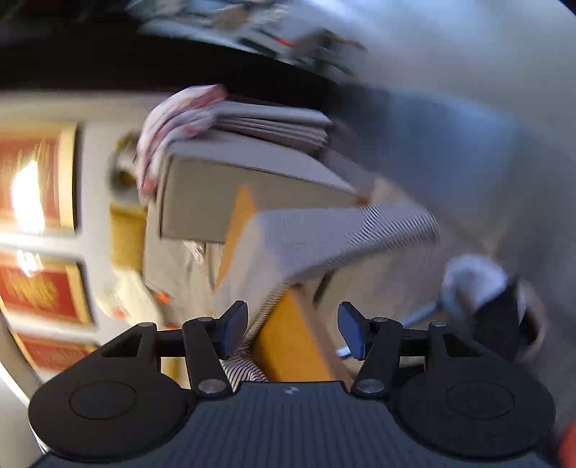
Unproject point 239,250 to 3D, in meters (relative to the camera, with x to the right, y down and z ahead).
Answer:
(-0.060, 0.006, 0.299)

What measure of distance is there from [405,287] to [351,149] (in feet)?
1.783

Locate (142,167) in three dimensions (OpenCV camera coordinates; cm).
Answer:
(-41.4, -21.2, 63.6)

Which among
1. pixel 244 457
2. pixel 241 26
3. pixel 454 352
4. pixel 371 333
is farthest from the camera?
pixel 241 26

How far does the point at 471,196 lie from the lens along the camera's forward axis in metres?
0.573

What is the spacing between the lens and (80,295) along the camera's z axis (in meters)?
1.437

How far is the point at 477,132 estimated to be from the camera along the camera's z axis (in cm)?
53.7

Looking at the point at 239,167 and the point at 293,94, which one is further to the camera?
the point at 293,94

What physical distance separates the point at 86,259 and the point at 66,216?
330 mm

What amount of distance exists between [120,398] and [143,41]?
1.125 m

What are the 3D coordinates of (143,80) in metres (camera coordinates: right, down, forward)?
(-0.548, -0.605, 0.740)

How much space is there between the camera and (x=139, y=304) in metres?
1.410

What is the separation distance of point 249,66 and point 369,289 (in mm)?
968

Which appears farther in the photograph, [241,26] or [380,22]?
[241,26]

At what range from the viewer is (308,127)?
101.2 centimetres

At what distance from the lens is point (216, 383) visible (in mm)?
57

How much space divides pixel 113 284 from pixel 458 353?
1936mm

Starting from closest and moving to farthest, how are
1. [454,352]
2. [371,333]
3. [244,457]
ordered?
[244,457], [454,352], [371,333]

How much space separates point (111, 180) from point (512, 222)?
1.522 metres

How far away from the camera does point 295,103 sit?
41.07 inches

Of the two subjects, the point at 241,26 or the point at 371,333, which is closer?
the point at 371,333

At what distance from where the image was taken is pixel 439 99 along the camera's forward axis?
63.7 centimetres

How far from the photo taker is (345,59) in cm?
99.0
